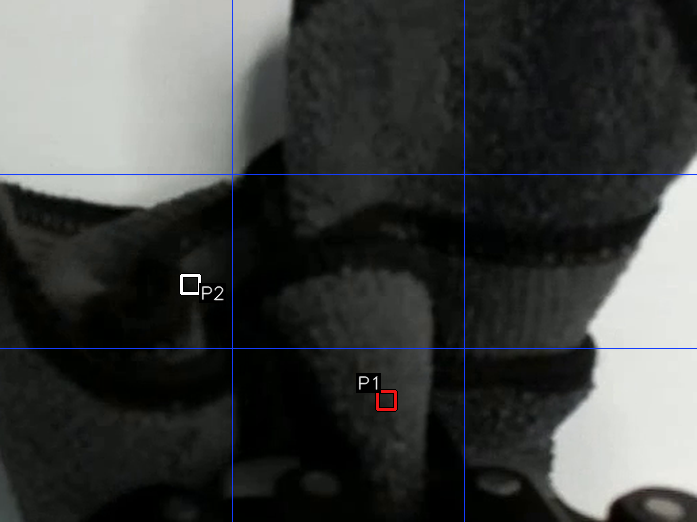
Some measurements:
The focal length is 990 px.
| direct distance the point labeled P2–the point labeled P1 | 37 mm |
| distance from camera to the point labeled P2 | 155 mm |
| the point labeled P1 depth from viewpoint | 141 mm |
